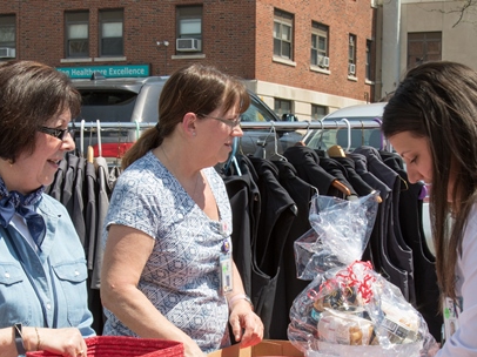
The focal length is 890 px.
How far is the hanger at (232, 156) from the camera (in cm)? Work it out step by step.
Opposite edges: (235, 137), (237, 176)
True size ≈ 20.5 cm
Size in the image = √((237 - 235)² + (176 - 137)²) = 39 px
Distance = focal length · true size / size in the image = 890 · 20.5 / 39 = 467.8 cm
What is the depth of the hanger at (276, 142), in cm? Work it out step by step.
Opposite edges: (273, 121), (279, 158)
True size ≈ 20.4 cm
Size in the image = √((279 - 273)² + (158 - 121)²) = 37 px
Distance = focal length · true size / size in the image = 890 · 20.4 / 37 = 490.7 cm
